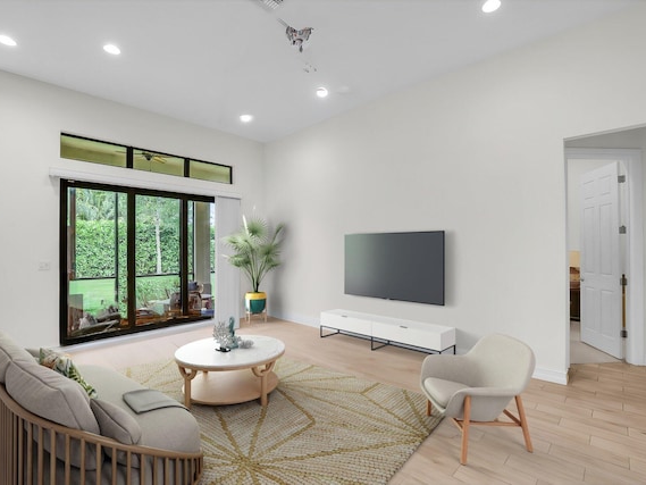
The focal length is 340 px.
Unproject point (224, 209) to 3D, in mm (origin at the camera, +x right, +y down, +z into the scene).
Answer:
(-1671, -560, 5836)

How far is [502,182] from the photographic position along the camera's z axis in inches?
139

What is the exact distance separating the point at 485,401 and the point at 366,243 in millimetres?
2850

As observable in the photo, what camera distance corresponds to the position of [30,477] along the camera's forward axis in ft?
4.74

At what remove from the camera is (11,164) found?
3.90 meters

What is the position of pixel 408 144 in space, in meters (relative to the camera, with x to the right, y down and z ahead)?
(1.09, -1.25, 4.35)

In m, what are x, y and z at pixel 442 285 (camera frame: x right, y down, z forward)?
(1.38, 0.50, 3.91)

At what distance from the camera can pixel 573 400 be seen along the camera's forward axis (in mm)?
2831

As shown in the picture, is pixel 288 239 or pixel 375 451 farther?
pixel 288 239

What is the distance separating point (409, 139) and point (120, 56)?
131 inches

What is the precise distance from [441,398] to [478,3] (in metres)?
3.09

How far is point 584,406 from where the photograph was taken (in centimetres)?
273

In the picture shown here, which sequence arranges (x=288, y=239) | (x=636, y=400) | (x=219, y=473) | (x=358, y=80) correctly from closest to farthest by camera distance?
1. (x=219, y=473)
2. (x=636, y=400)
3. (x=358, y=80)
4. (x=288, y=239)

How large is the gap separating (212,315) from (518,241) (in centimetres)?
477

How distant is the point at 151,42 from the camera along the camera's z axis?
11.0 feet

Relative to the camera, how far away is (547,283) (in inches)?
127

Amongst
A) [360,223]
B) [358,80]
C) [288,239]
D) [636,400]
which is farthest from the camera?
[288,239]

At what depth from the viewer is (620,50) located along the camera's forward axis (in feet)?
9.39

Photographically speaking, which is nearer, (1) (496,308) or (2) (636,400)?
(2) (636,400)

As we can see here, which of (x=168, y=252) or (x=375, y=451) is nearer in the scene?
(x=375, y=451)

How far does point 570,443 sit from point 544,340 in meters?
1.20

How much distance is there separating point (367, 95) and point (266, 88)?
4.35 feet

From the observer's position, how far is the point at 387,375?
3461 mm
